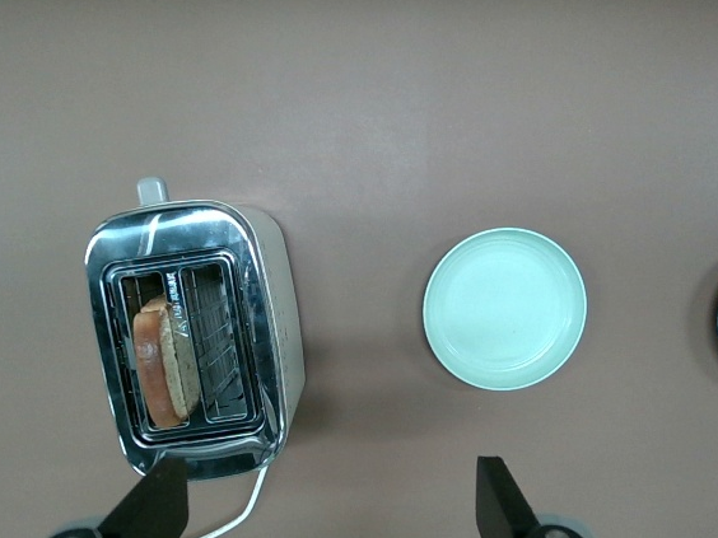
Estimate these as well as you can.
Operator: Is the point at (548, 345) at less than 900 millimeters from the camera? (yes/no)
Robot: Yes
Operator: Tell me the distance between the point at (110, 135) and the point at (14, 333). I need it in mm.
Robot: approx 272 millimeters
Operator: Find the distance between the point at (110, 135) and the camera. I need it in mm.
Robot: Roughly 587 millimeters from the viewpoint.
Operator: Estimate how far the point at (37, 387) lies from the point at (548, 345) in the physical scene. I need it in mm.
Robot: Somewhere around 638 millimeters.
Operator: Could you estimate how far the point at (139, 73) is from the camera? I need it in mm.
Robot: Around 581 millimeters.
